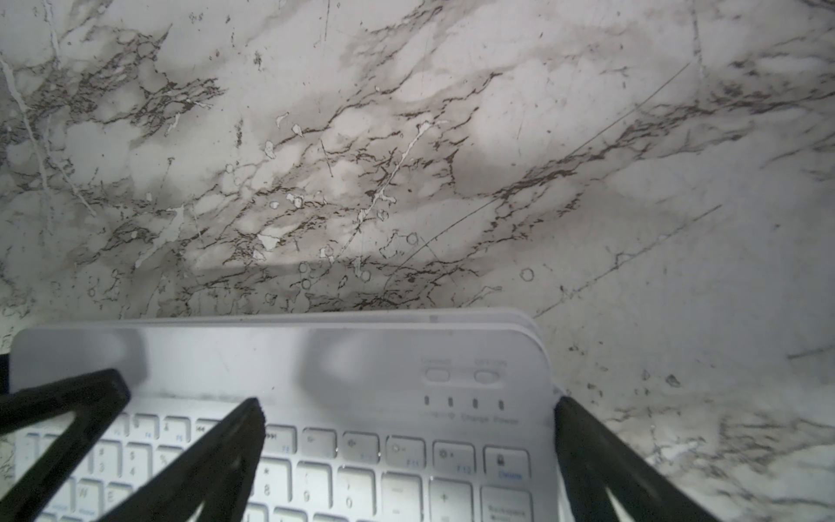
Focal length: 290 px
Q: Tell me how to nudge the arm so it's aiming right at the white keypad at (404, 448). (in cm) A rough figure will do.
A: 0 cm to the left, 1 cm down
